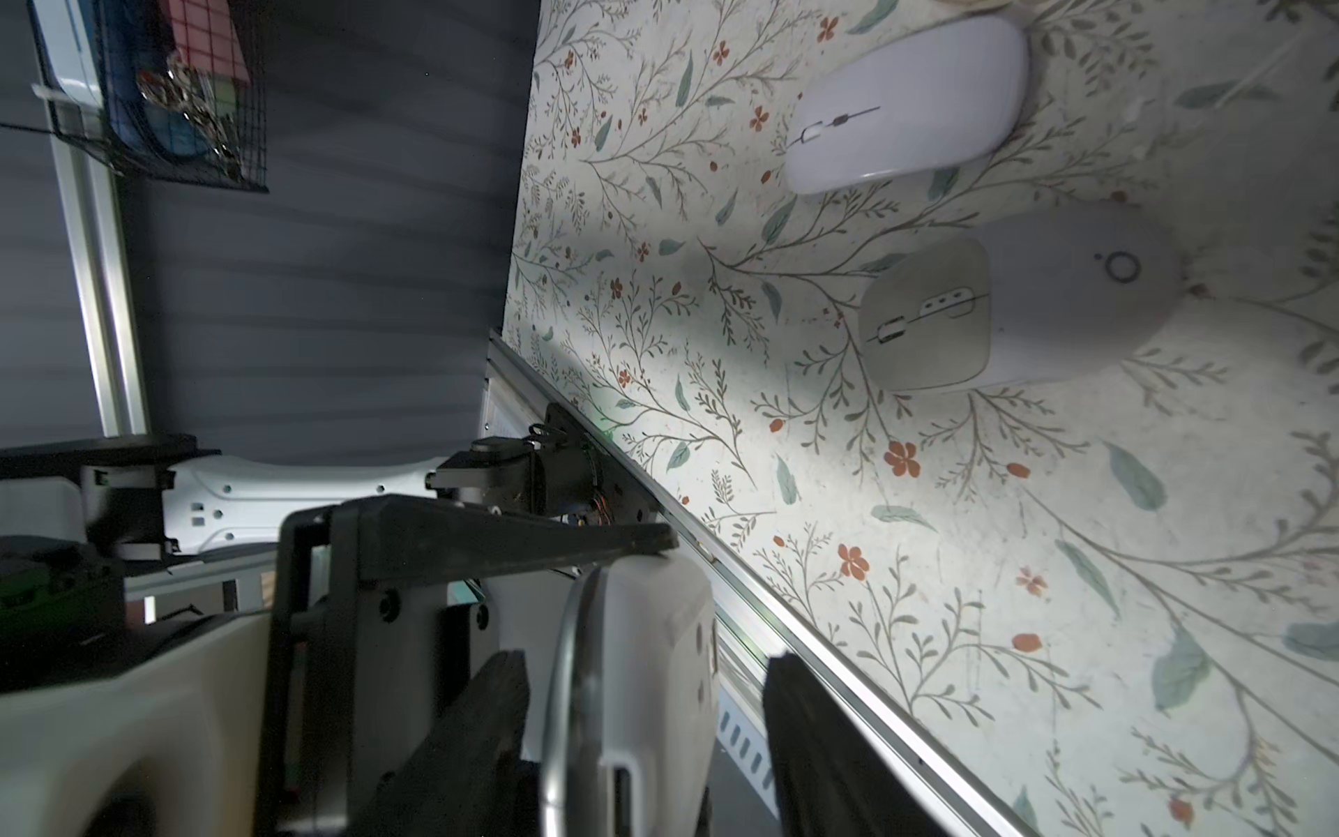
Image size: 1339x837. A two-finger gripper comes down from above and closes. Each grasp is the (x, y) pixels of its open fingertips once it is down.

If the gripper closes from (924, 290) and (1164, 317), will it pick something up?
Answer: No

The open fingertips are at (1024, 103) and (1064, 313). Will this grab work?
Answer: No

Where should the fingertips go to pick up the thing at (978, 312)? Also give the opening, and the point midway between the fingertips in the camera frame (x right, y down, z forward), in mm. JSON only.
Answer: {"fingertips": [[980, 207], [1004, 413]], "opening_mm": 84, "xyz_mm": [148, -40, 202]}

